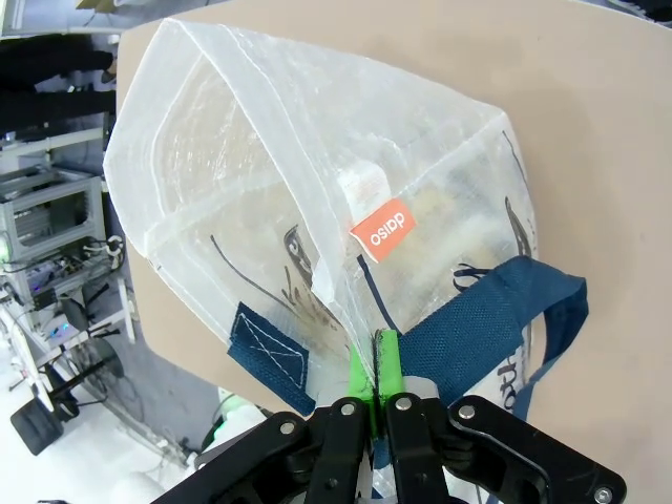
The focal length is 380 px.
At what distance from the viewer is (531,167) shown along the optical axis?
12.70 inches

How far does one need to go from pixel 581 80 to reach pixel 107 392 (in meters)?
3.869

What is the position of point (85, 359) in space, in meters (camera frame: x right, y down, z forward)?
(-2.370, 0.937, 2.988)

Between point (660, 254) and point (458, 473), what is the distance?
0.349 m

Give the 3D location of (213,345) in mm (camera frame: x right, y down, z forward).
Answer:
(-201, 140, 593)

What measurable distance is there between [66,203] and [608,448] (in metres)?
2.516

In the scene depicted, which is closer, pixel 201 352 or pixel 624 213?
pixel 624 213

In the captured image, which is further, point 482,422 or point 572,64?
point 572,64

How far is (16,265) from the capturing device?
155.5cm

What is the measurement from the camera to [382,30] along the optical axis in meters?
0.338

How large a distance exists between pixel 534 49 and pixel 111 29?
213.9 centimetres

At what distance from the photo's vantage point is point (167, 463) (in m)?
2.727

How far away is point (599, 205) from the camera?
30.3 centimetres

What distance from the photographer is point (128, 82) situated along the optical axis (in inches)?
19.50

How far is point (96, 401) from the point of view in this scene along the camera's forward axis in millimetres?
3096

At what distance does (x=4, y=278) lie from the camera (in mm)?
1576

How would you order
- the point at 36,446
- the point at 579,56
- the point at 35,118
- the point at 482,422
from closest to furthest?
1. the point at 482,422
2. the point at 579,56
3. the point at 35,118
4. the point at 36,446

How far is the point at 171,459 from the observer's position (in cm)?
271.6

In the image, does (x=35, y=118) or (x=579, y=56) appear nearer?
(x=579, y=56)

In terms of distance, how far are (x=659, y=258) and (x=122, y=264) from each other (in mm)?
2513

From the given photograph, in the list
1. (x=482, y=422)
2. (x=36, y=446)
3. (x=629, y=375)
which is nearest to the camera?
(x=482, y=422)

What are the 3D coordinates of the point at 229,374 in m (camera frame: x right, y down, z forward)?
(-0.178, 0.189, 0.600)

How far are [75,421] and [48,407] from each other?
1.546m
